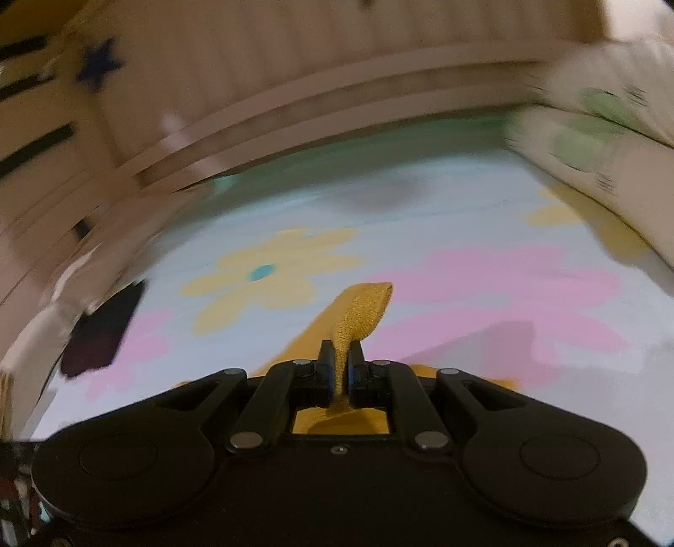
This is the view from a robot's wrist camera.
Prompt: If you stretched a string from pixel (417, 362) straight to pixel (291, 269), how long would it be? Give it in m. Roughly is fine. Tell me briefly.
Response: Measured point to point, pixel (417, 362) and pixel (291, 269) are 0.25 m apart.

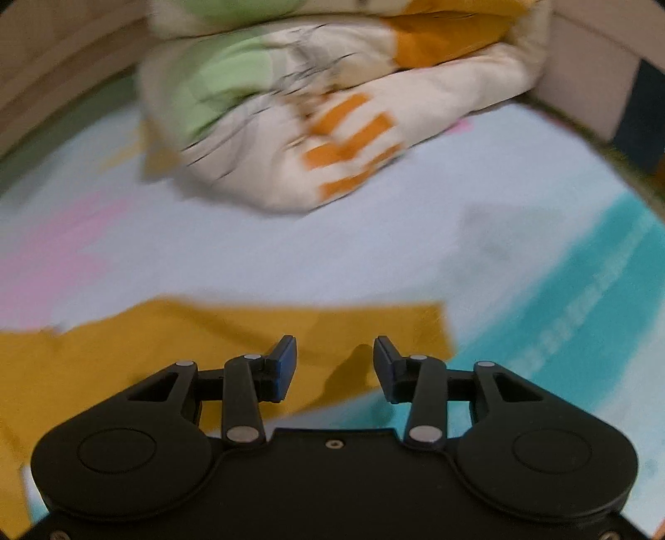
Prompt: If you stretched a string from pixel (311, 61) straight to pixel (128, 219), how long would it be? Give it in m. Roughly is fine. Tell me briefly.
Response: Measured point to point, pixel (311, 61) and pixel (128, 219) are 0.22 m apart.

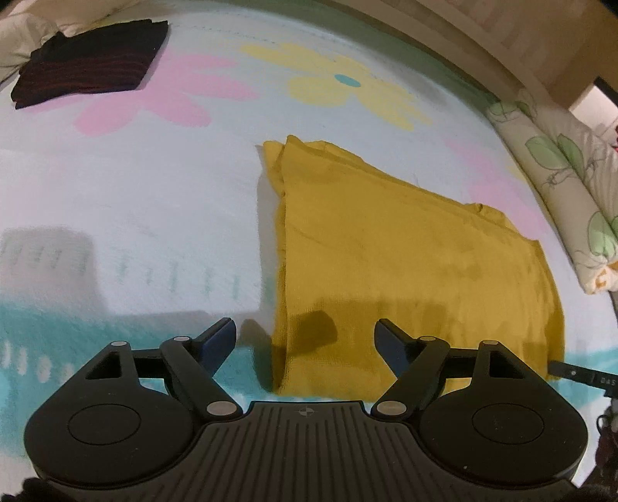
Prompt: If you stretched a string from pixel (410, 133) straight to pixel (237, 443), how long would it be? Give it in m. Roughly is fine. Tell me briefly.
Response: Measured point to point, pixel (410, 133) and pixel (237, 443) are 0.42 m apart.

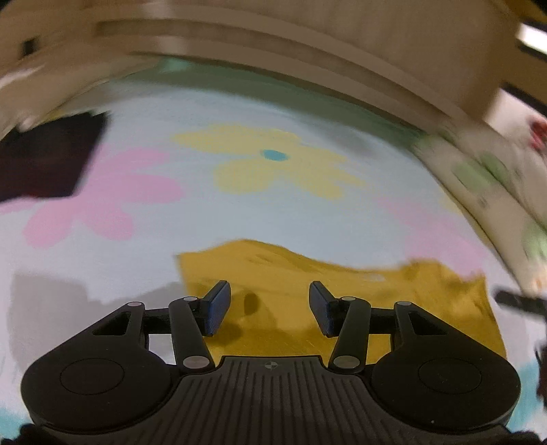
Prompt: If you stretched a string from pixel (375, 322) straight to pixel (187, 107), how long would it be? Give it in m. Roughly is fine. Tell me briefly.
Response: Measured point to point, pixel (375, 322) and pixel (187, 107) are 0.54 m apart.

